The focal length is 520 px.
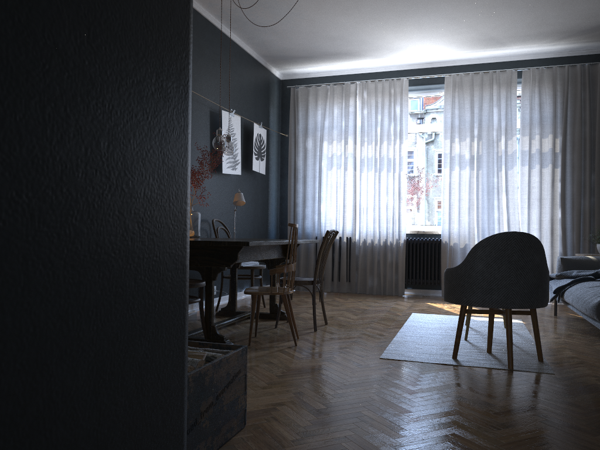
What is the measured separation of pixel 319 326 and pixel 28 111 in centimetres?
362

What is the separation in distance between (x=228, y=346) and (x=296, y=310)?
3197 millimetres

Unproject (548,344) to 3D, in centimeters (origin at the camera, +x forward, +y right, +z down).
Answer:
(378, 181, 81)

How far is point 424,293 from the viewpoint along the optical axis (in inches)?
264

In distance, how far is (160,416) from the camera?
1.37 m

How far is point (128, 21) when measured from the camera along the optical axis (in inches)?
48.0

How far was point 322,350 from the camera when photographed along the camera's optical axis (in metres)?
3.47

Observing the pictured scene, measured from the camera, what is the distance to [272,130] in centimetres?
676

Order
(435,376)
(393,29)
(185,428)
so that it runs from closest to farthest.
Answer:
1. (185,428)
2. (435,376)
3. (393,29)

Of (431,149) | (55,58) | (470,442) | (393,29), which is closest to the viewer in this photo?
(55,58)

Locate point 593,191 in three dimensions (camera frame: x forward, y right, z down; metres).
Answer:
(5.98, 3.38, -0.48)

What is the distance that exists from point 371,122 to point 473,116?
4.11ft

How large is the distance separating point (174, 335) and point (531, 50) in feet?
20.3

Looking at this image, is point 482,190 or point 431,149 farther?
point 431,149

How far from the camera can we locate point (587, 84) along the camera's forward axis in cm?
595

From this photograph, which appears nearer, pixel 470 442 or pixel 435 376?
pixel 470 442

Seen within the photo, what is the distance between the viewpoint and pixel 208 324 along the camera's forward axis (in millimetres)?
3549

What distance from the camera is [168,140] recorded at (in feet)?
4.55

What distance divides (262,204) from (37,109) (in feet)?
19.1

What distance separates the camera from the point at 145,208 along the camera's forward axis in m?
1.29

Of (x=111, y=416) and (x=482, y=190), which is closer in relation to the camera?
(x=111, y=416)

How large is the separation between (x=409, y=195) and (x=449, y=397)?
474cm

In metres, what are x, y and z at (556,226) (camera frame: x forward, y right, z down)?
(6.04, 2.99, -0.08)
